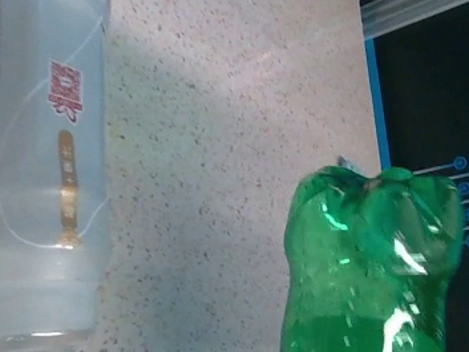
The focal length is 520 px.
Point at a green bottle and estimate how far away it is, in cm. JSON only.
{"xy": [371, 243], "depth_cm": 17.0}
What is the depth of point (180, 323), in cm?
33.5
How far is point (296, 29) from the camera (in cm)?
56.4
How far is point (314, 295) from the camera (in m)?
0.181
